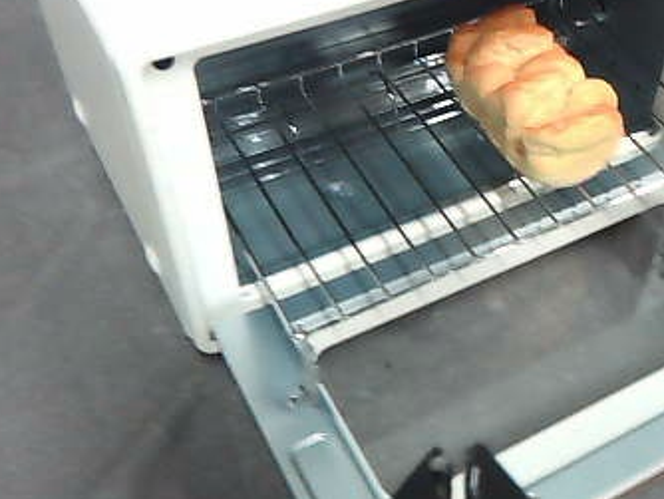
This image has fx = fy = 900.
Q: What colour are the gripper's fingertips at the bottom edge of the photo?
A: Black
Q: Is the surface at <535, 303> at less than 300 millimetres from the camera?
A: nope
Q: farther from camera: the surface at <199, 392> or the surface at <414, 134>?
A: My answer is the surface at <414, 134>.
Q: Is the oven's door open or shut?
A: Open
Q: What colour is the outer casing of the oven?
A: The oven's outer casing is white.
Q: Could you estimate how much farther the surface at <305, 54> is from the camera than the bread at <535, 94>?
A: Roughly 135 millimetres.
